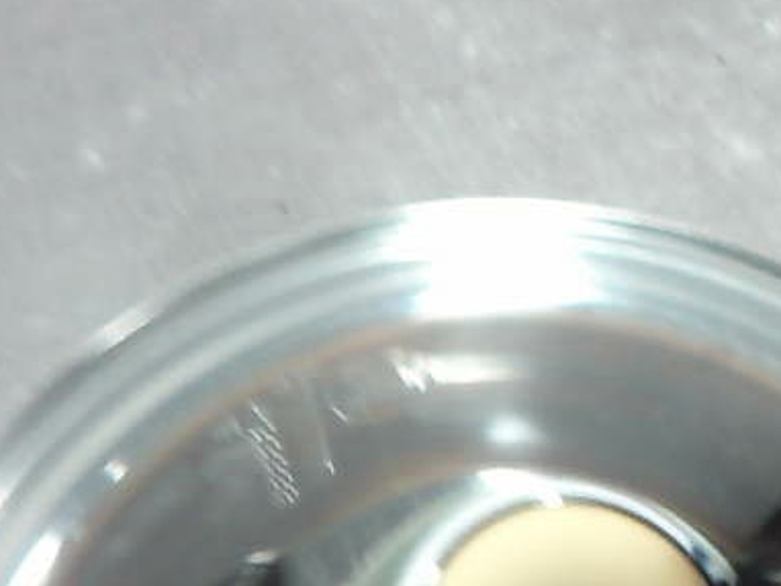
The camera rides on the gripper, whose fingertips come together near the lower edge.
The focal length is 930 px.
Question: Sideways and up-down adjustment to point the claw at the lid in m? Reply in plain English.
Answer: 0.002 metres left and 0.011 metres up in the gripper's own frame.

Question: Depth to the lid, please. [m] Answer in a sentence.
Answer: Its depth is about 0.123 metres.

